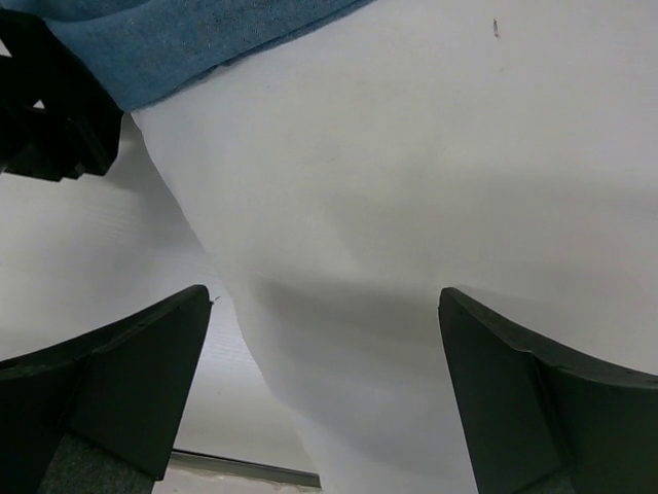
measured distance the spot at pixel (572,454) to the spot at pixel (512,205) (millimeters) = 129
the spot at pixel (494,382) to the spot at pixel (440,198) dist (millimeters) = 97
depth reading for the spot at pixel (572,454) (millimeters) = 66
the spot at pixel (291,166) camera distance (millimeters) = 179
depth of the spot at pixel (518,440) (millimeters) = 84
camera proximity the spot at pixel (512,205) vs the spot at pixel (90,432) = spot at pixel (90,432)
